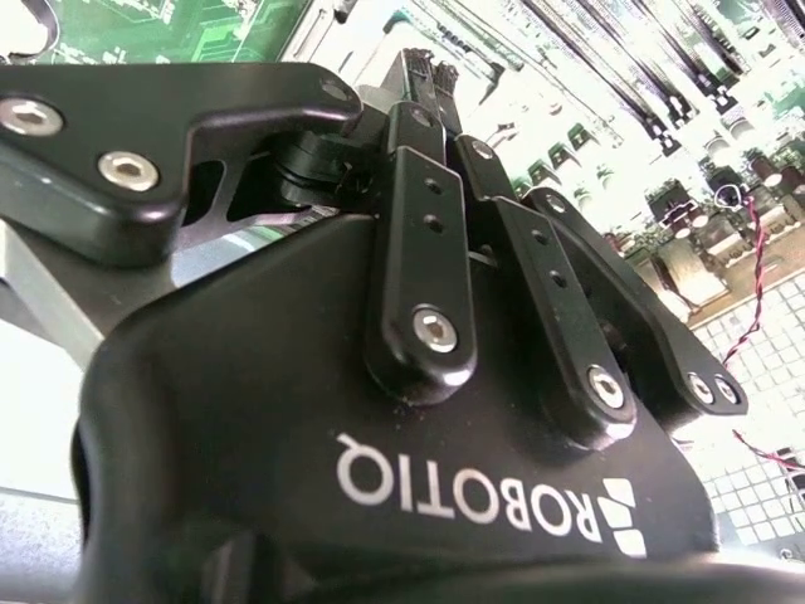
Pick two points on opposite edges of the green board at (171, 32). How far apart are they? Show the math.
Actual span ≈ 7.3 cm
Opposite edges: (62, 32), (292, 32)
Apparent span = 292 - 62 = 230 px
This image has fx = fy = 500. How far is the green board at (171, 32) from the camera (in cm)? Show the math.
Distance from the camera = focal length * actual span / apparent span = 500 * 7.3 / 230 = 15.9 cm
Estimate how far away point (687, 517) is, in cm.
8.0
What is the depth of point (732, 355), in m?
0.208
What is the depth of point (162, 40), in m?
0.159
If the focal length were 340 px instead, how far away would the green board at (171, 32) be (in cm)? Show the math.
Distance from the camera = focal length * actual span / apparent span = 340 * 7.3 / 230 = 10.8 cm
